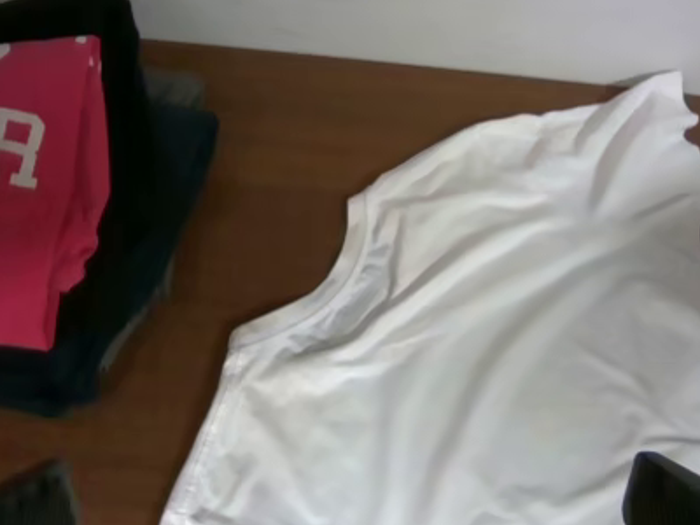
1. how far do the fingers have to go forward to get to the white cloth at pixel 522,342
Counting only the direction the gripper points, the white cloth at pixel 522,342 is ahead of the jaw tips by 31.3 centimetres.
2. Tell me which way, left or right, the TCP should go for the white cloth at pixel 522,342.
Relative to the end effector, the white cloth at pixel 522,342 falls on the right.
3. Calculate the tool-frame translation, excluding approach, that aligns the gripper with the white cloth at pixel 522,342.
To center the white cloth at pixel 522,342 on the tool axis, the gripper moves 13.0 centimetres to the right and 16.5 centimetres down.
